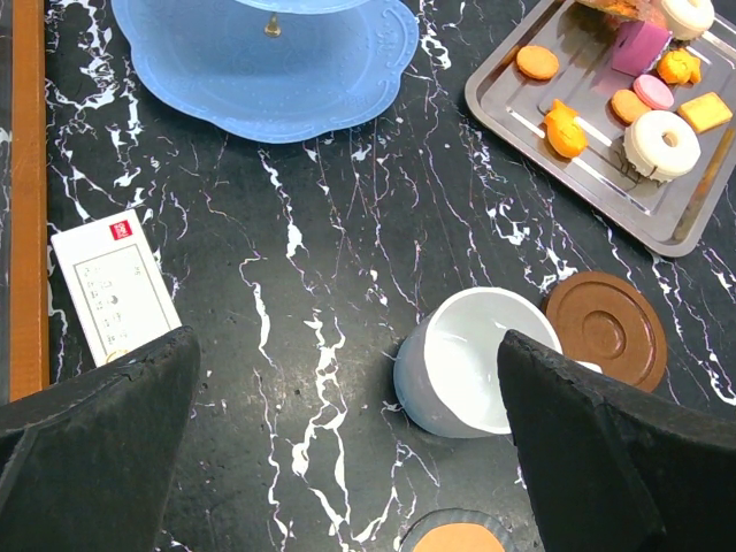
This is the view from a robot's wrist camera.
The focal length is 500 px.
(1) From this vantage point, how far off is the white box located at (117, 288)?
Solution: ~0.313 m
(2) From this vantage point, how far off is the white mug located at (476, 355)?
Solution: ~0.333 m
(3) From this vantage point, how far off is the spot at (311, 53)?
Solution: ~0.452 m
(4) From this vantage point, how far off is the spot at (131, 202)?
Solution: ~0.371 m
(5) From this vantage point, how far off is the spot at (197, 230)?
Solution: ~0.375 m
